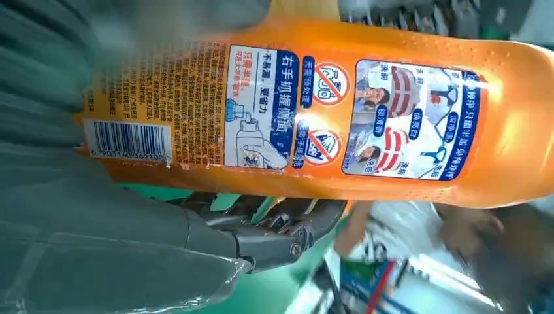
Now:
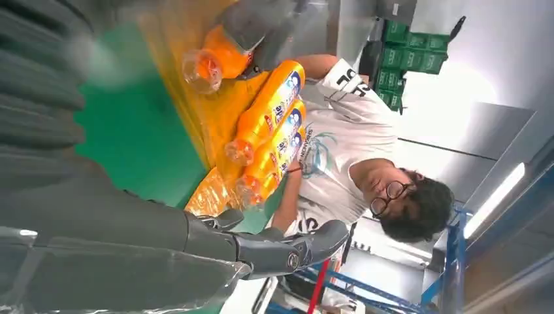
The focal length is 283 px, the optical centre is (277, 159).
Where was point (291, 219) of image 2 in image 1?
[356, 240]
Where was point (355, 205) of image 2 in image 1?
[434, 237]
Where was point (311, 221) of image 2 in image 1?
[380, 246]
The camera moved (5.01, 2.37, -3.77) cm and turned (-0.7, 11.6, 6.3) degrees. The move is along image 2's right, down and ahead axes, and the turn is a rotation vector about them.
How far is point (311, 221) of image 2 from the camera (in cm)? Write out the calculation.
In image 1: (380, 246)
Lens distortion: small
With the camera's turn undone = (380, 246) rotated by (0.7, -11.6, -6.3) degrees = (327, 230)
Shift in x = 327 − 311 = 16 px
Pixels from centre = 327 − 277 = 50 px
Depth = (focal length × move right − pixels from centre × move ahead) ÷ shift = (283 × 5.01 − 50 × (-3.77)) ÷ 16 = (1417.83 − (-188.5)) ÷ 16 = 1606.33 ÷ 16 = 100.4 cm
